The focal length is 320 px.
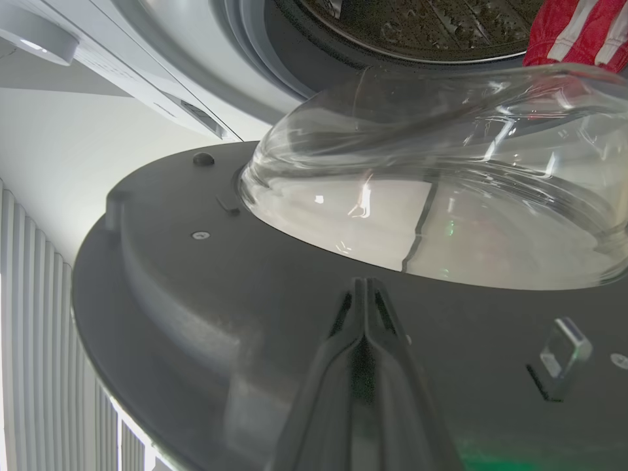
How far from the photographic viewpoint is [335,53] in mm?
328

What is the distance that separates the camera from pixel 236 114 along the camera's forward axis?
0.353 m

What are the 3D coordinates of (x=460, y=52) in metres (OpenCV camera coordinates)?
(0.180, -0.227, 0.369)

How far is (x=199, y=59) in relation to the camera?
0.252m

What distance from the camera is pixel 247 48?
226 millimetres

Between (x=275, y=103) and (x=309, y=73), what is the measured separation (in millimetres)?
67

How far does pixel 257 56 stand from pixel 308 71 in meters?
0.062

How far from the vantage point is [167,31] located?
0.215m

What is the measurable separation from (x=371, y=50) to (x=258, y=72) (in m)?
0.164

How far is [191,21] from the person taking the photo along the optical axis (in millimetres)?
202

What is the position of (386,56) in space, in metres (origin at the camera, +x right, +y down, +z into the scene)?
(0.084, -0.212, 0.366)

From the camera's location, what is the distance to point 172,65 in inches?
10.35

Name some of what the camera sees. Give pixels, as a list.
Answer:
- glass bowl (459,197)

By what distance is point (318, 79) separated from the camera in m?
0.293
